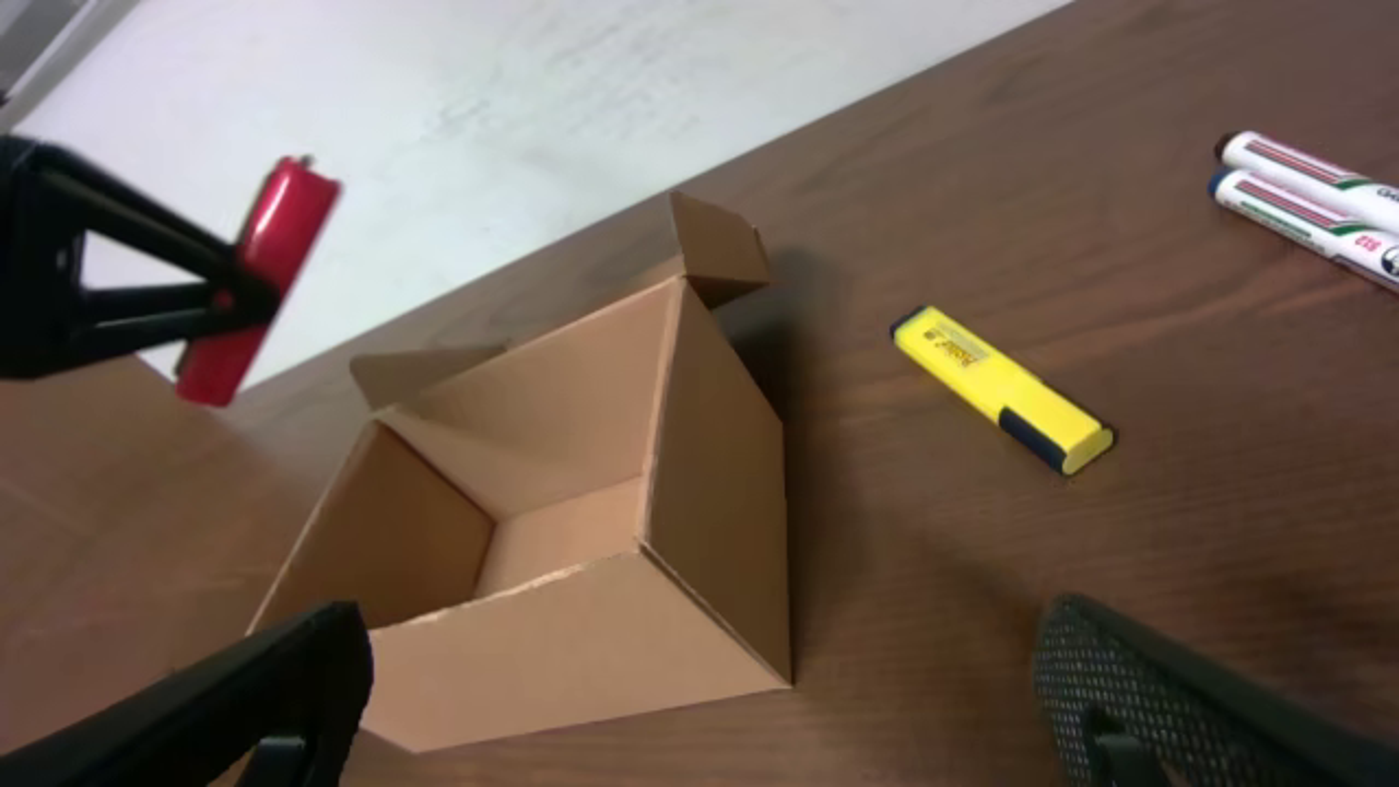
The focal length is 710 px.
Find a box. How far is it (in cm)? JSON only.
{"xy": [547, 532], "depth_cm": 39.2}
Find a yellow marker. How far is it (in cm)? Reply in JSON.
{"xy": [1061, 433], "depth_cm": 25.0}
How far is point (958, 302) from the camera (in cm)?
34.7
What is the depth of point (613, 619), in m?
0.226
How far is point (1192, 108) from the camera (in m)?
0.356
